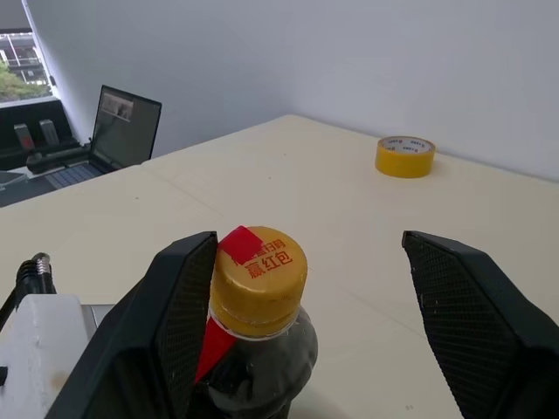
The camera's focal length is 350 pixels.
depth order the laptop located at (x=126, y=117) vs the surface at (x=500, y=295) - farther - the laptop located at (x=126, y=117)
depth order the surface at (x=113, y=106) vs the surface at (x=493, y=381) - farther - the surface at (x=113, y=106)
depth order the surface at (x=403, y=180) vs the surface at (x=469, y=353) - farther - the surface at (x=403, y=180)
